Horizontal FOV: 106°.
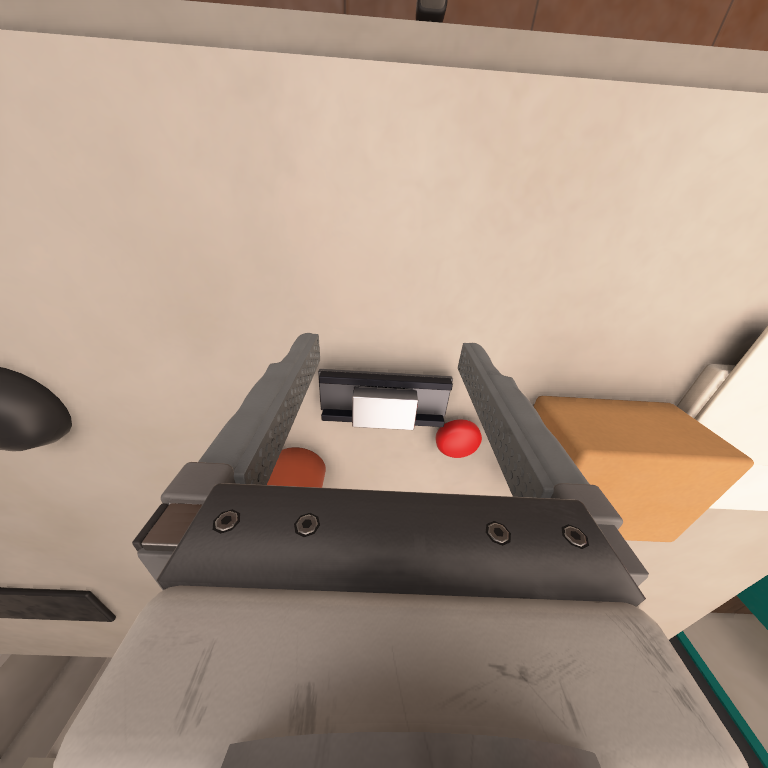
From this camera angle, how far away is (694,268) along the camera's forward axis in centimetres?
35.7

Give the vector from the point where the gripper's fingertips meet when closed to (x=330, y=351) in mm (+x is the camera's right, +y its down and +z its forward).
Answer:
(-82, -29, 253)

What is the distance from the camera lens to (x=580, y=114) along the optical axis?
283 millimetres

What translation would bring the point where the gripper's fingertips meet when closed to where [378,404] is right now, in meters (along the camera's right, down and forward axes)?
(-0.011, 0.047, 0.227)

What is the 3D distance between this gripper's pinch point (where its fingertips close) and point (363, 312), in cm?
23.8

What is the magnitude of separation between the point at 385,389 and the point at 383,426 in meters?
0.05

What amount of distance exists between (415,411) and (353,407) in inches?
3.38

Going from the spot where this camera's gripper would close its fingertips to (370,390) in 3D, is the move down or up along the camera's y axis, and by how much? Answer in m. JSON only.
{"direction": "down", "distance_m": 0.028}

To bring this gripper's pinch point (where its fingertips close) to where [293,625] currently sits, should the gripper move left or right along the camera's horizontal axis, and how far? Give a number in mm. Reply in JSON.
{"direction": "left", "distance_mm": 17}

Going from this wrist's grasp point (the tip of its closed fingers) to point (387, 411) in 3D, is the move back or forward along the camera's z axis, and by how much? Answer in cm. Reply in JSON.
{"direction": "forward", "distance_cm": 23.3}

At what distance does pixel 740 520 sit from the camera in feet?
2.05

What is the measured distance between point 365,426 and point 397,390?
0.07 meters

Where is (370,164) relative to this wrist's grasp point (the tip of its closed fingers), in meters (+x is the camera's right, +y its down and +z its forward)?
(-0.018, -0.214, 0.138)

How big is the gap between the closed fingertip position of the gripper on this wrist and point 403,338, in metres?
0.25

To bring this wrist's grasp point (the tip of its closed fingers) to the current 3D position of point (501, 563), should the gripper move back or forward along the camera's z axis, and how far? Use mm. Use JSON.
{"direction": "back", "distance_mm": 116}

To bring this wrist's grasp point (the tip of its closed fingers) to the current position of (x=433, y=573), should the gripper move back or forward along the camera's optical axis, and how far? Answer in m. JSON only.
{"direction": "back", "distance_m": 0.118}

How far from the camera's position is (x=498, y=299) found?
14.92 inches

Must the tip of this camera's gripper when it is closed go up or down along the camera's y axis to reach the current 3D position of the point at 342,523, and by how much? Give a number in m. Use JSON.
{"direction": "down", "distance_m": 0.046}

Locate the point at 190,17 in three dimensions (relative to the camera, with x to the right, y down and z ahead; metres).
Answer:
(-0.174, -0.329, 0.259)

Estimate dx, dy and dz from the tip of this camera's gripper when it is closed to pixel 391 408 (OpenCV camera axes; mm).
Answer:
(7, 53, 230)
